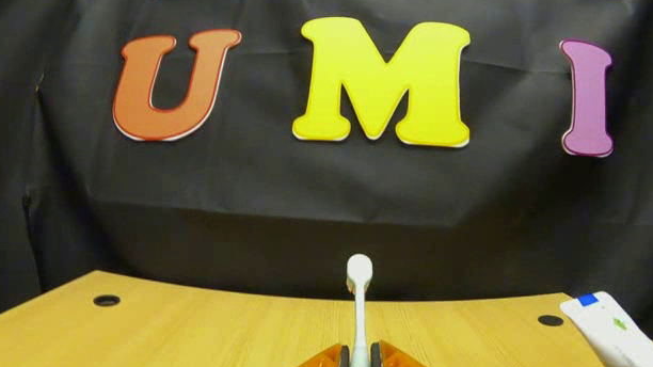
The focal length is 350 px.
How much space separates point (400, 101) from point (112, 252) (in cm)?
69.6

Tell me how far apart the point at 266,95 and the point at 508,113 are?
0.466 meters

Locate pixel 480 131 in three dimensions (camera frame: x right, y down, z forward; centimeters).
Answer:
(28.6, -11.6, 58.9)

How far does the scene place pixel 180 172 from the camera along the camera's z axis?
0.622 metres

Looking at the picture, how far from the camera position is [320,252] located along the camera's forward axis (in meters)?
0.606

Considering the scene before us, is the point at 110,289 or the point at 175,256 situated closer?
the point at 110,289

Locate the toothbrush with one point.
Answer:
[359, 349]

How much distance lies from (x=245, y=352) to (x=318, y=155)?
1.282ft

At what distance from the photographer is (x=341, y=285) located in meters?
0.608

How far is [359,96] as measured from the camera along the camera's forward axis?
0.610 metres

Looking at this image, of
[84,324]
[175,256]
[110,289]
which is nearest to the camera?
[84,324]

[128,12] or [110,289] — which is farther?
[128,12]

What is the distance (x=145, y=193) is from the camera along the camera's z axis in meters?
0.622

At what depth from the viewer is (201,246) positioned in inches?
24.36

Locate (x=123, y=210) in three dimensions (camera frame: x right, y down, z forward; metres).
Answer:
(-0.428, 0.054, 0.623)

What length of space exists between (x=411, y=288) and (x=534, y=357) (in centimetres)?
28.5

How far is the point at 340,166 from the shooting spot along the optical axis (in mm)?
608

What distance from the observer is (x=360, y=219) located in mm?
600
